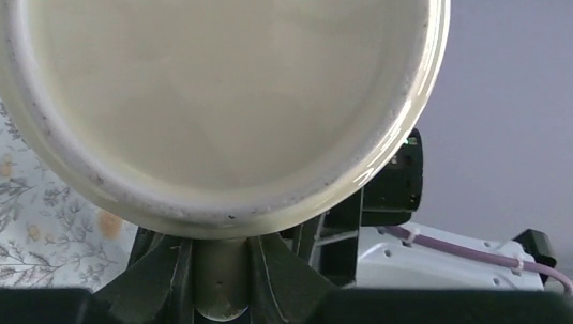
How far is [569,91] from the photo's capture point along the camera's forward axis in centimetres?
65.4

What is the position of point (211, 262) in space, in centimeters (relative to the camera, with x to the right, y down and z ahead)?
(-1.9, 2.5, 11.4)

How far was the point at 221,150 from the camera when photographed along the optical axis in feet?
0.333

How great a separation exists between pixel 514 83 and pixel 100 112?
66.7 cm

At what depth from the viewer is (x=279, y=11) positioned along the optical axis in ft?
0.317

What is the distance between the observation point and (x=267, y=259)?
99 millimetres

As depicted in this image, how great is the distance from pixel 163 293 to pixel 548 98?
0.702 m

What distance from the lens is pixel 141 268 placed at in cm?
9.1

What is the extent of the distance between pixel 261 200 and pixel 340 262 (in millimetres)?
131

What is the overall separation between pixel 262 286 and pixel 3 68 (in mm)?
70

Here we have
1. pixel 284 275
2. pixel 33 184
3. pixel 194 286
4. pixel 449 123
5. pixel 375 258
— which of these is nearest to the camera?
pixel 284 275

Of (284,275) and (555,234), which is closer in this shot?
(284,275)

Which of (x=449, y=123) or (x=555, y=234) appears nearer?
(x=449, y=123)

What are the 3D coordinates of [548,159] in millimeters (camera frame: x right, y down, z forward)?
(372, -3, 703)

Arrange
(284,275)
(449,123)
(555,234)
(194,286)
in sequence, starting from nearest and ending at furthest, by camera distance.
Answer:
(284,275), (194,286), (449,123), (555,234)

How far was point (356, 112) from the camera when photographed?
0.104m

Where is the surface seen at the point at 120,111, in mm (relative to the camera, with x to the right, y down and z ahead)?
(-37, -11, 97)

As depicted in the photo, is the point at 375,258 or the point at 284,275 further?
the point at 375,258

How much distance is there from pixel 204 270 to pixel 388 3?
75 millimetres

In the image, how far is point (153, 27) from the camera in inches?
3.70

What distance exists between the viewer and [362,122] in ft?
0.340

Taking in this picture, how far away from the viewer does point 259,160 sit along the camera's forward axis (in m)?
0.103

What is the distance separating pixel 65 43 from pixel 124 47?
0.041 feet
